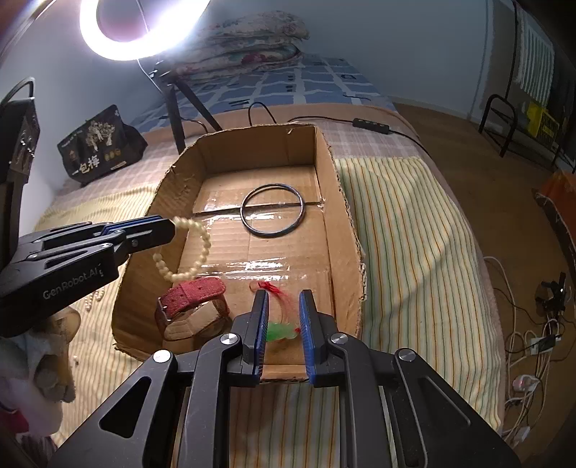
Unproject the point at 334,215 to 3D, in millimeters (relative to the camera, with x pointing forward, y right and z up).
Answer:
(191, 45, 22)

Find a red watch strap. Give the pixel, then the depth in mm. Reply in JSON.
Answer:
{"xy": [194, 292], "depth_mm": 132}

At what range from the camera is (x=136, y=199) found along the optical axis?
0.30 metres

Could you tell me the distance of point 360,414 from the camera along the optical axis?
0.138ft

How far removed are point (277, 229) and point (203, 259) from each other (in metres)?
0.08

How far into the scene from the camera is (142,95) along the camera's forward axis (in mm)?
735

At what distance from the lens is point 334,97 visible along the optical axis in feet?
1.67

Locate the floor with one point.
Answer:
(478,195)

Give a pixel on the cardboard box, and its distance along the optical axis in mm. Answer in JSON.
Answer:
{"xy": [335, 202], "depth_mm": 186}

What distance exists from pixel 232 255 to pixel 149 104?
3.602 feet

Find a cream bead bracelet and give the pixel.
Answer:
(202,248)

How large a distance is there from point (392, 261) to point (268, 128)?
0.21m

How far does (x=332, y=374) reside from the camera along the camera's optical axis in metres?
0.07

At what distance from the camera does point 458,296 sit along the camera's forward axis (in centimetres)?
16.1

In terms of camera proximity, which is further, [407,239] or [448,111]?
[448,111]

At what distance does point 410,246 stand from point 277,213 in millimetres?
145

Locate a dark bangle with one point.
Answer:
[269, 233]

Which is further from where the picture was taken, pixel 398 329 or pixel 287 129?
pixel 287 129

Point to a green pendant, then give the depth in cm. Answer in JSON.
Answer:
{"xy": [283, 331], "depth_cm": 16.0}

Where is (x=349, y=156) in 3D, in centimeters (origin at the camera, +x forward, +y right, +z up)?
(30.0, 9.7, 12.3)

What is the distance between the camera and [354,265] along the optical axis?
5.40 inches

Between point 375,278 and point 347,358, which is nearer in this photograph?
point 347,358

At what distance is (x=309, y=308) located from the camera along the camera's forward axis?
101 mm
